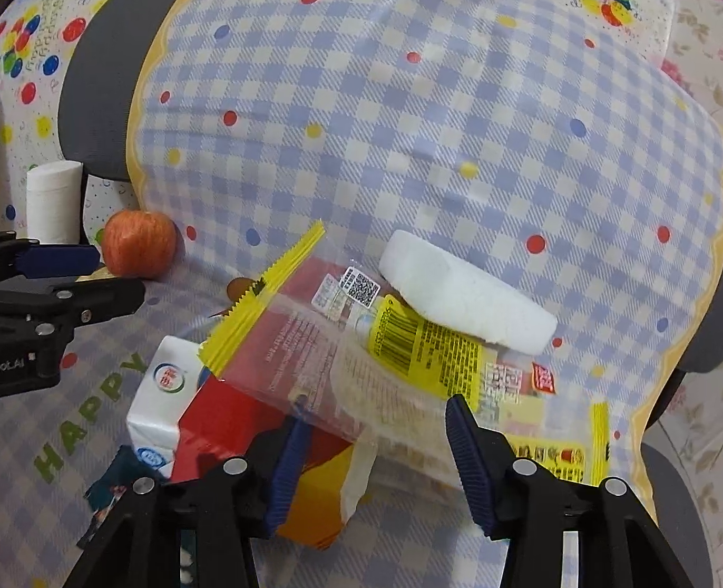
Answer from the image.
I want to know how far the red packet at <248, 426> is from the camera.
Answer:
roughly 115 millimeters
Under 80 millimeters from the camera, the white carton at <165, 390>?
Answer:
no
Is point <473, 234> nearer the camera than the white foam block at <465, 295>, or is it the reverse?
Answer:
the white foam block at <465, 295>
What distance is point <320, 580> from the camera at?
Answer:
roughly 101 millimeters
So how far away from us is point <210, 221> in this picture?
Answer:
roughly 266 millimeters
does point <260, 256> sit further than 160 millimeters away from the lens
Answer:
yes
